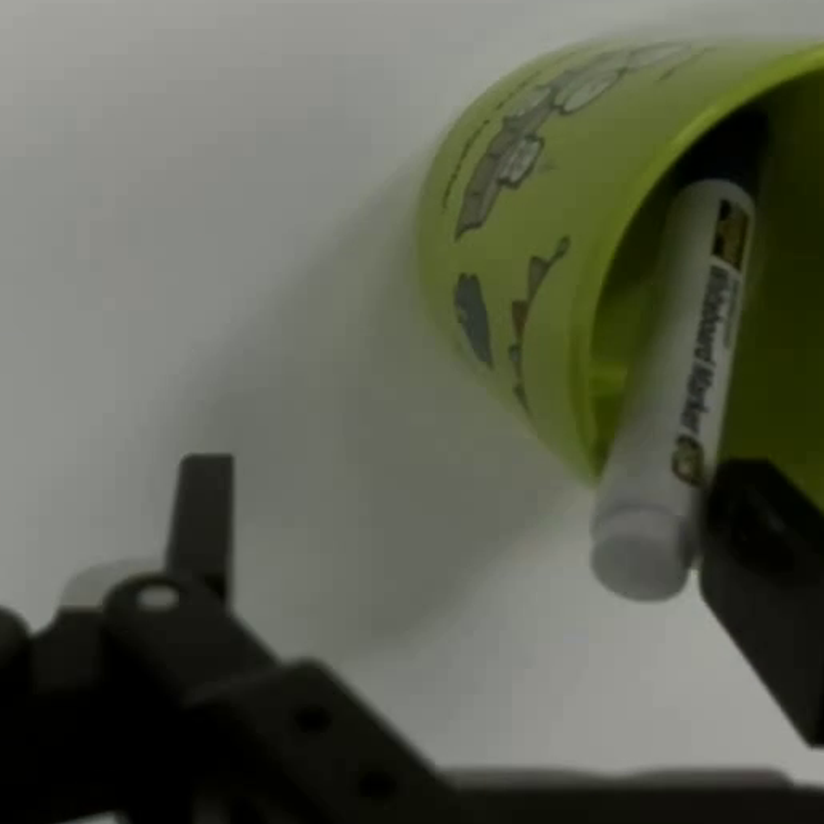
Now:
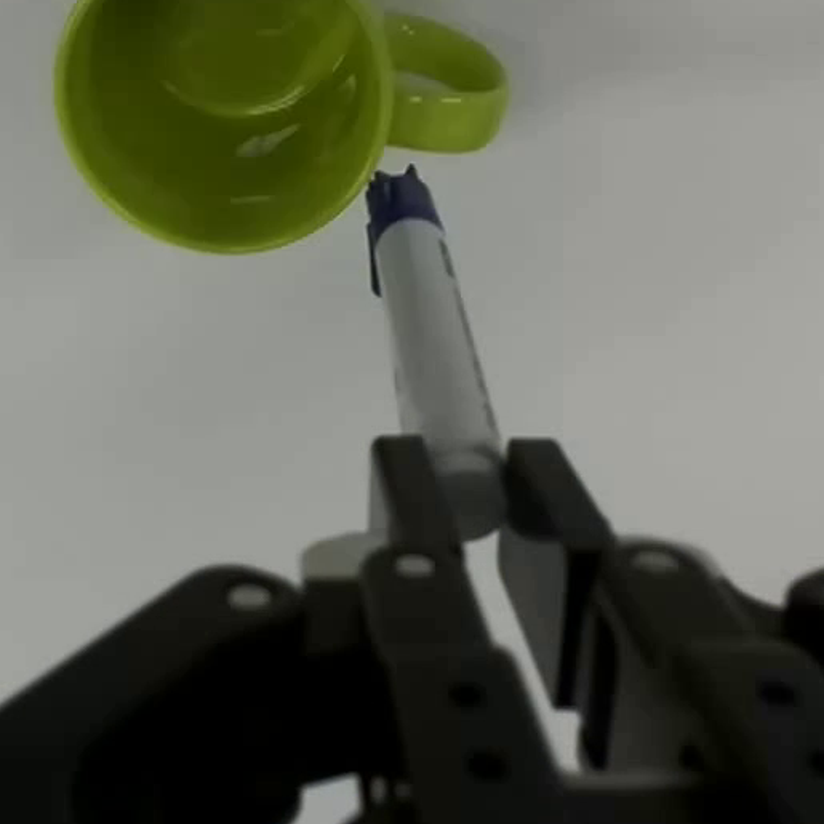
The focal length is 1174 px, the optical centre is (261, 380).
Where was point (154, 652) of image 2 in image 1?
on the gripper
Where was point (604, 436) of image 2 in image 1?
out of view
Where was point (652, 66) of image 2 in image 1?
out of view
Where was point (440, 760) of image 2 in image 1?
on the gripper
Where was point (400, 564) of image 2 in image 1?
on the gripper
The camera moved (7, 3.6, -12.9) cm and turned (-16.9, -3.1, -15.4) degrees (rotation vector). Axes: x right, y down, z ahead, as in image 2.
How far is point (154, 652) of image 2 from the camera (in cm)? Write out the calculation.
Same point in image 1: it moves with the camera, so can't triangulate
Depth by eye ≈ 11.1 cm
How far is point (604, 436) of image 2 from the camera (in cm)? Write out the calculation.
Same point in image 1: out of view, so can't triangulate
Depth by eye ≈ 48.0 cm
